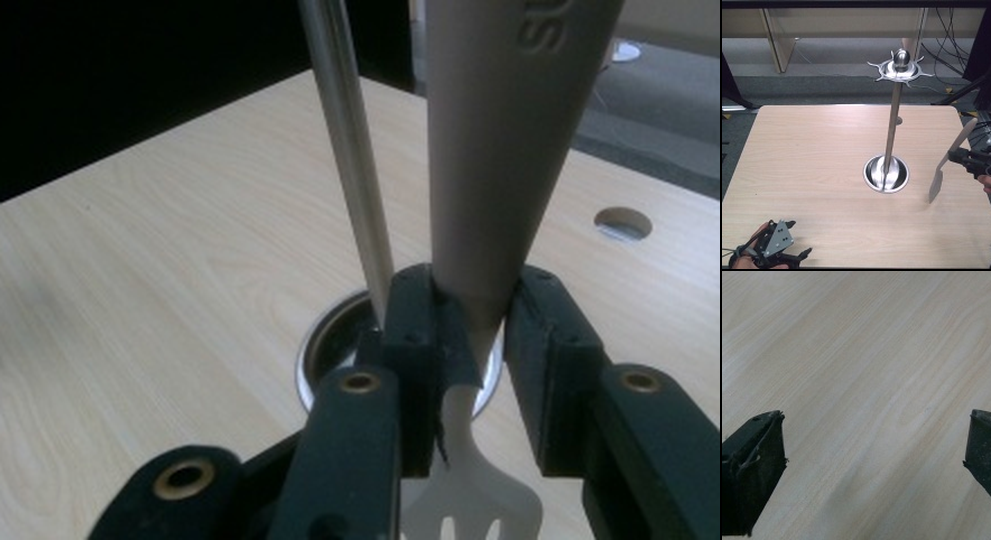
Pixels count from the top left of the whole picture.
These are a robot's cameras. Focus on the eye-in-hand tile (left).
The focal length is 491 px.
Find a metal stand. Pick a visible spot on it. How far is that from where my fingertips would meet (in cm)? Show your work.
Where the fingertips would meet: at (463, 297), depth ≈ 11.2 cm
Metal stand: at (342, 158), depth ≈ 22.9 cm
Forward = object depth − fingertip depth = 22.9 − 11.2 = 11.7 cm
Right of the fingertips ≈ -4.7 cm
Down from the fingertips ≈ -5.8 cm
Straight-line distance = √(forward² + right² + down²) = √(11.7² + (-4.7)² + (-5.8)²) = 13.9 cm
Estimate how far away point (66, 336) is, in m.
0.393
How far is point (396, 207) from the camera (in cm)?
47.5
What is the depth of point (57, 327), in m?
0.401
